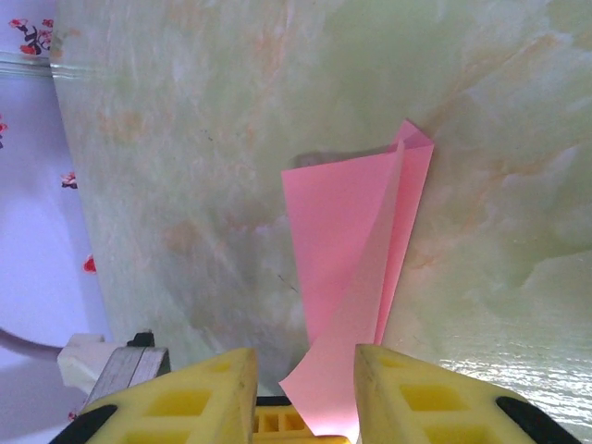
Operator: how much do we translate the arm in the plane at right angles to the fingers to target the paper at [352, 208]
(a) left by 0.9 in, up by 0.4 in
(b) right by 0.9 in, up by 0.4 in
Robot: b
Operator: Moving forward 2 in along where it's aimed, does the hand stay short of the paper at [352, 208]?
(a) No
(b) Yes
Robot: b
